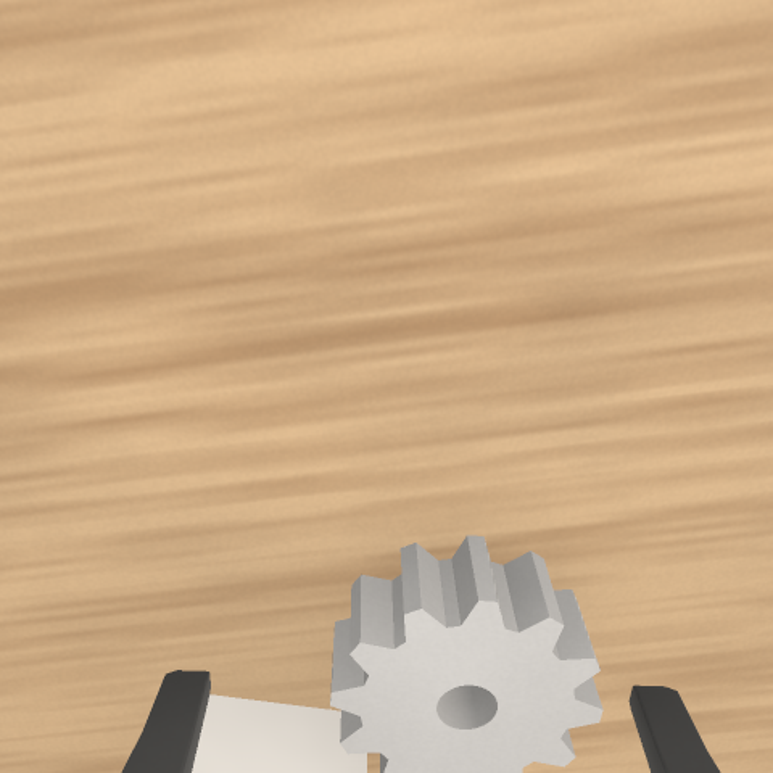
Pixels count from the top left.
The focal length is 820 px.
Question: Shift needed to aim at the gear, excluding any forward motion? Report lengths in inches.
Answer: 0.2 inches right / 0.3 inches up

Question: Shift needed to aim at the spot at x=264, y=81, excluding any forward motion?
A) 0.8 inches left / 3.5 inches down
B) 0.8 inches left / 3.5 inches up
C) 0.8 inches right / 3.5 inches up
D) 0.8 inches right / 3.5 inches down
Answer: B)

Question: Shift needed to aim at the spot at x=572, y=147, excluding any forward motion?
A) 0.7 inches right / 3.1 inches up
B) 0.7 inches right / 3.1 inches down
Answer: A)

